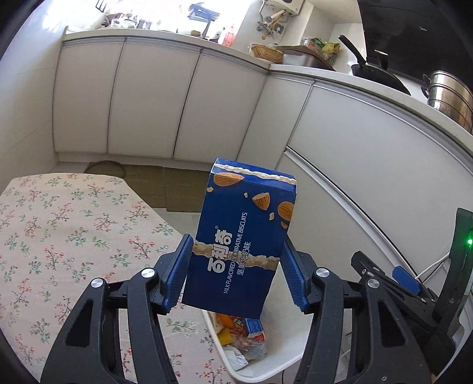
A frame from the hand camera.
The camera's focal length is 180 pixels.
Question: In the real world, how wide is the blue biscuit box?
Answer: 53 mm

